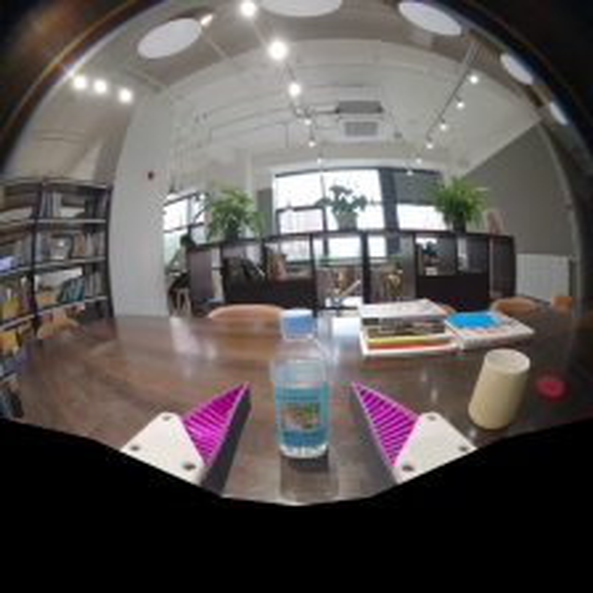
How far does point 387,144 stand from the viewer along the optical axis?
4.722 m

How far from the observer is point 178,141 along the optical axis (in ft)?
12.579

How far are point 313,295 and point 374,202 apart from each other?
4946mm

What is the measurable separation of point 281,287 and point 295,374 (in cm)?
154.0

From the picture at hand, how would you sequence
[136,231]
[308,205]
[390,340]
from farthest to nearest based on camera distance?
1. [308,205]
2. [136,231]
3. [390,340]

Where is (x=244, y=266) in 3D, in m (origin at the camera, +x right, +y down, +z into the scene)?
(-0.427, -0.242, 1.847)

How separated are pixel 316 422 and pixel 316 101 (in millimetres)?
4827

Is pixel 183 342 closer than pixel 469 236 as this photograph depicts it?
Yes

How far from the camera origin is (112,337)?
0.695m

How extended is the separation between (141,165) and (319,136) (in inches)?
166.79

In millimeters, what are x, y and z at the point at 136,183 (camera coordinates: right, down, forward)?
(-2087, -1449, 2173)

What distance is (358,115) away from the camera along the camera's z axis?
2.490 metres

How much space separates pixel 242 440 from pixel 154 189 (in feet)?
11.371

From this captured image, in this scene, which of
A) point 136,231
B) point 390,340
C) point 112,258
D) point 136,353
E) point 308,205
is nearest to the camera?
point 390,340

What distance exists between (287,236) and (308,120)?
2.087 m

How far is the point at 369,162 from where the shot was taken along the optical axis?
5149 millimetres

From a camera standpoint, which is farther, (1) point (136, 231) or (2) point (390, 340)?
(1) point (136, 231)

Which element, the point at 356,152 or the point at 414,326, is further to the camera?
the point at 356,152

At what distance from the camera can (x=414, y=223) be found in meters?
5.350

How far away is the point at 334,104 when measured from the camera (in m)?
3.232

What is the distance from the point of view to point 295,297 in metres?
1.729

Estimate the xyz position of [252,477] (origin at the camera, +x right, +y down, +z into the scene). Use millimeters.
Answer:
(-48, 198, 188)

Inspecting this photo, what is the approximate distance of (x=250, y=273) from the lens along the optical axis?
1851mm
